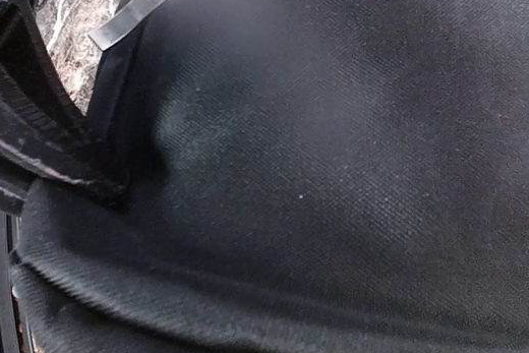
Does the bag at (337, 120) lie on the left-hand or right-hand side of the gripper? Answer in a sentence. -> In this image, the bag at (337, 120) sits on the gripper's right.
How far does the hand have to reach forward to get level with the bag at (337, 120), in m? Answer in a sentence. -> Along the tool axis, the bag at (337, 120) sits beyond the tool tip by 0.011 m.
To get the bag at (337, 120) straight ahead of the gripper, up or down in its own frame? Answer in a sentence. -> In the tool frame, pointing straight at the bag at (337, 120) requires the gripper to move up.
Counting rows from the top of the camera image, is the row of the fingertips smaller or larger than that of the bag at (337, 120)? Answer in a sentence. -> The row number is larger for the fingertips.
